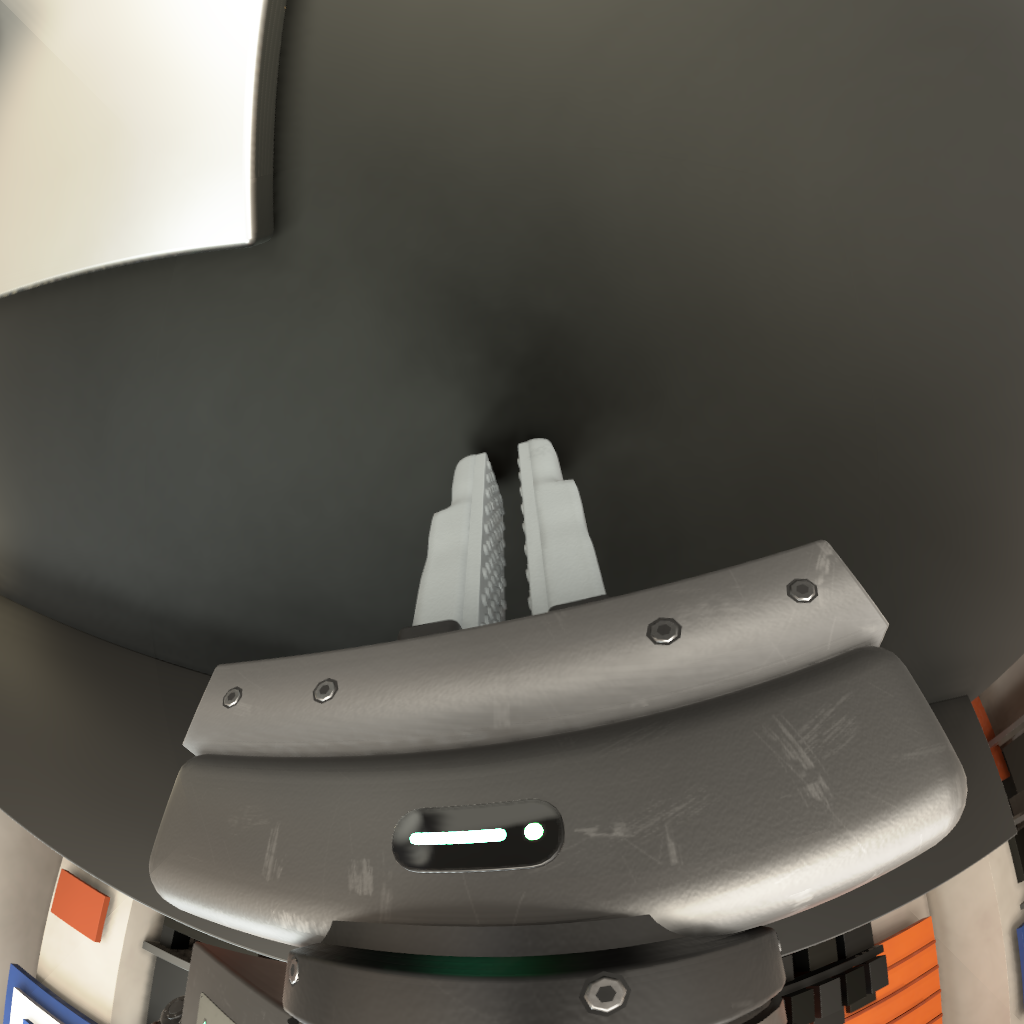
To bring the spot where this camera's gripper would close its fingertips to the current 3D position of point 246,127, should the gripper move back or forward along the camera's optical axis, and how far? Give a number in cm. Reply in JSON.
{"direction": "back", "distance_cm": 7.7}

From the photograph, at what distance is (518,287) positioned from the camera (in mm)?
119

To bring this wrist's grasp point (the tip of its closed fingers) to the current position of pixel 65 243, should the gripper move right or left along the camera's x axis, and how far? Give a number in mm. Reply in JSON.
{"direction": "left", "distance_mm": 147}

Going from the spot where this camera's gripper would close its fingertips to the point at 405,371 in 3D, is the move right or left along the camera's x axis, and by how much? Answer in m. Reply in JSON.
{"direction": "left", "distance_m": 0.032}

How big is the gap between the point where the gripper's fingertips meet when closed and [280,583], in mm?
131

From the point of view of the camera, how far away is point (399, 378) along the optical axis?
13.8cm

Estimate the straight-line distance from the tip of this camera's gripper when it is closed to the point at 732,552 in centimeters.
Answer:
10.1

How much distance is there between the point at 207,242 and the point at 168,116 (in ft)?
0.138

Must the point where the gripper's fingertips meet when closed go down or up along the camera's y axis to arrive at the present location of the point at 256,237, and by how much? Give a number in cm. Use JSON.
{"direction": "up", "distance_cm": 6.1}

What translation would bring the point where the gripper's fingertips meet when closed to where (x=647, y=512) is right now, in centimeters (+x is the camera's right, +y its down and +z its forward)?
(5.1, 1.3, 1.6)

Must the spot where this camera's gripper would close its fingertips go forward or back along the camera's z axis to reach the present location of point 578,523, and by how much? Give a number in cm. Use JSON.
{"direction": "back", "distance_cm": 4.9}

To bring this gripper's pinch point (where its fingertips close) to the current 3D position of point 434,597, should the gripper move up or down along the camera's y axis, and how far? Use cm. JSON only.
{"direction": "down", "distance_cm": 3.0}

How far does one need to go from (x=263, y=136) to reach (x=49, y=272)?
0.324ft

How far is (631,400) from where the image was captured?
0.457 feet

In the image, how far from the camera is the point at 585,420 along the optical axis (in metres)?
0.145

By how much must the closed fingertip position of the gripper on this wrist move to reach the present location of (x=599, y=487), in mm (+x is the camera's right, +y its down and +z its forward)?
(31, 4, 9)

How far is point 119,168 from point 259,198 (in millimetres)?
53

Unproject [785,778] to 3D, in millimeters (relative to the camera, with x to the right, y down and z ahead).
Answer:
(28, 27, 36)

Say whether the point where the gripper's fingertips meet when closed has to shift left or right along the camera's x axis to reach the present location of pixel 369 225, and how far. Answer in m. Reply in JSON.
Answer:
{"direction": "left", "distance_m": 0.038}

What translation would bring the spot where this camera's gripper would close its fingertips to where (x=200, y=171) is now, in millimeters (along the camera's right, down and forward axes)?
(-82, -77, -71)
